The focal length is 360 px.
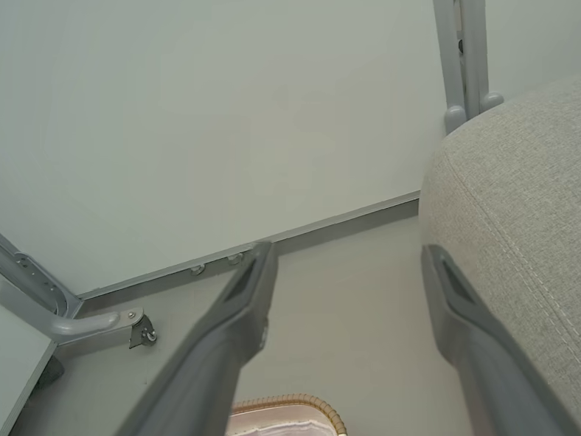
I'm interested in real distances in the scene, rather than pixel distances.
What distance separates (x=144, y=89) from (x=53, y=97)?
5.99 inches

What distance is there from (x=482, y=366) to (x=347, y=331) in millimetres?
598

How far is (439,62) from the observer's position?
0.586 m

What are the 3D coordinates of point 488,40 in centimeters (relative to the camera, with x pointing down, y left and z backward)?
(-29.5, -32.5, -56.4)

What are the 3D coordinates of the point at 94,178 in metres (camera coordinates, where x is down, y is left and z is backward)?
(-0.076, 0.372, -0.736)

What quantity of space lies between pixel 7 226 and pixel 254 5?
680 mm

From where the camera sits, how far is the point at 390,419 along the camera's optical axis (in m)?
0.492

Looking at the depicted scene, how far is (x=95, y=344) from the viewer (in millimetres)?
899

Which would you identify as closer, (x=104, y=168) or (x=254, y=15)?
(x=254, y=15)

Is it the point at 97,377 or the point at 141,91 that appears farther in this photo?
the point at 97,377

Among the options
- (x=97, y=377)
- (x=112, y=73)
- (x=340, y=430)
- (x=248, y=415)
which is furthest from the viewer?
(x=97, y=377)

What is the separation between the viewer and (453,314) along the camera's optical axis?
77 millimetres

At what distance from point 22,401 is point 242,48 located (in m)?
0.763

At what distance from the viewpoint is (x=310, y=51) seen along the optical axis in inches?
23.04

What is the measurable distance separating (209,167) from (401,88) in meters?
0.383

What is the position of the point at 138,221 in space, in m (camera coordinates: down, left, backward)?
(0.008, 0.314, -0.797)

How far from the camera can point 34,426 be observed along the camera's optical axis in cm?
76.8

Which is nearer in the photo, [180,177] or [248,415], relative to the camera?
[248,415]

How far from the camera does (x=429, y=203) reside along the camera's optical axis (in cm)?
38.6

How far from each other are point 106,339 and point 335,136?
27.91 inches

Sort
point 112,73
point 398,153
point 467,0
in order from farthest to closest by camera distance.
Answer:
point 398,153, point 112,73, point 467,0

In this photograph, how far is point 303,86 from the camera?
2.035ft

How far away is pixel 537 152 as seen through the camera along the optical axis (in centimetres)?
28.2
